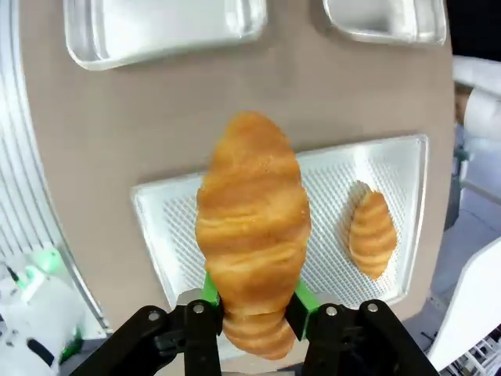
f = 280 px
To pick up the croissant @ (250,227), how wide is it across?
~0.047 m
Camera distance of the croissant @ (250,227)?
~0.109 m
